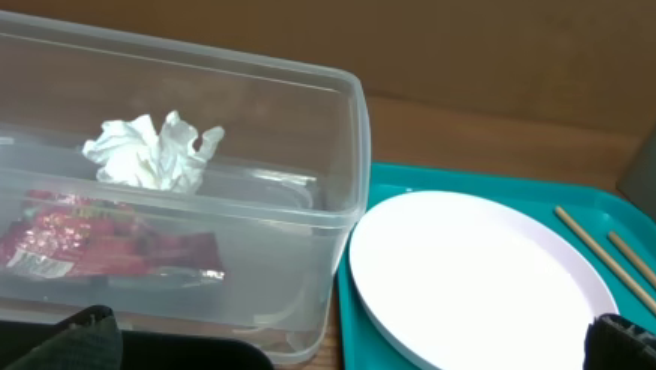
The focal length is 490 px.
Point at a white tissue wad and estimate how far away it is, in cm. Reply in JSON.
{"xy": [149, 160], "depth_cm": 32.8}
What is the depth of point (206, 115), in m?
0.39
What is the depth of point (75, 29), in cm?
35.6
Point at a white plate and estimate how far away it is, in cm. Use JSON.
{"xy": [485, 295], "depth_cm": 33.9}
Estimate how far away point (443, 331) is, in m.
0.30
